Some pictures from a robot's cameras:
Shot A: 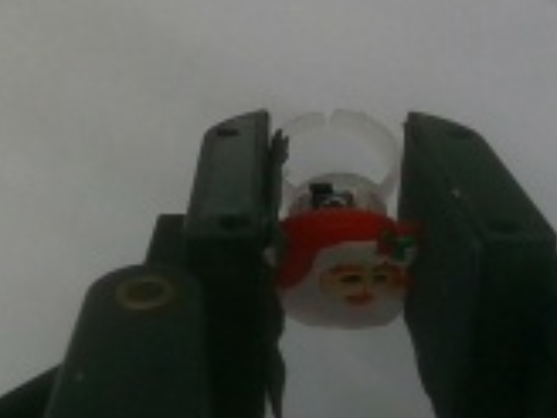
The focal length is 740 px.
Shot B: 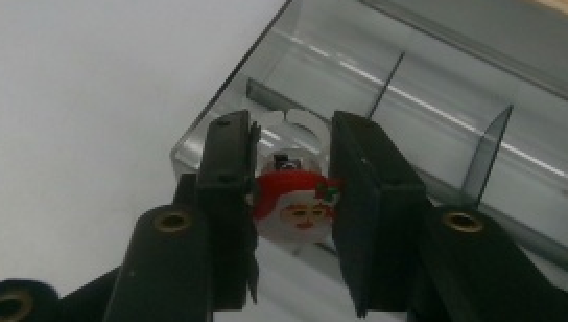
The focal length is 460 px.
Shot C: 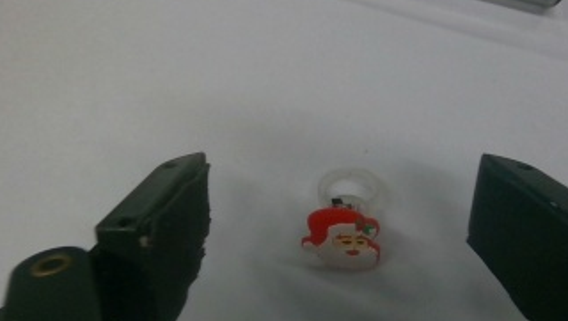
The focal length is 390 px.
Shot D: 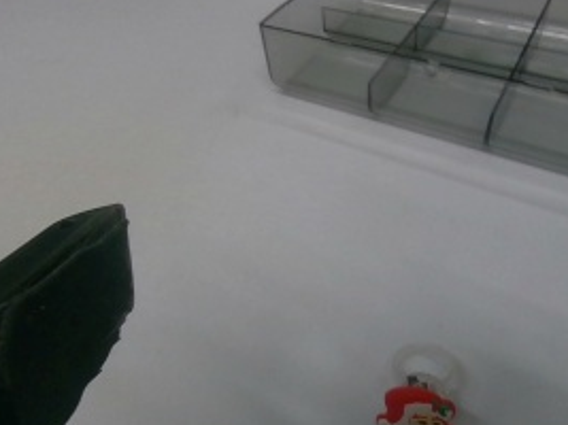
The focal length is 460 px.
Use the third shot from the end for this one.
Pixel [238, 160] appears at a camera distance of 8 cm.
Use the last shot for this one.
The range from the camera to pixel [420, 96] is 21 cm.
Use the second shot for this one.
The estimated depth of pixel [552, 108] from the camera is 23 cm.
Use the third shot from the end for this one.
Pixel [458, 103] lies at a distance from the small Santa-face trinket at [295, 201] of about 19 cm.
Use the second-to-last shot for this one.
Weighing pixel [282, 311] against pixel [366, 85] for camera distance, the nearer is pixel [282, 311].
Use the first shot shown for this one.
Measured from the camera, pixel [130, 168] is 17 cm away.
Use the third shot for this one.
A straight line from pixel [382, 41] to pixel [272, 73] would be 5 cm long.
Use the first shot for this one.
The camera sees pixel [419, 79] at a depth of 18 cm.
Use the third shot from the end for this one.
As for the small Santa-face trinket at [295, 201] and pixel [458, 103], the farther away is pixel [458, 103].
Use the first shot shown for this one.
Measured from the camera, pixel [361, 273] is 9 cm away.
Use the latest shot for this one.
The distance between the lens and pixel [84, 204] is 23 cm.
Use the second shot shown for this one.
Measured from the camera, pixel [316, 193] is 9 cm away.
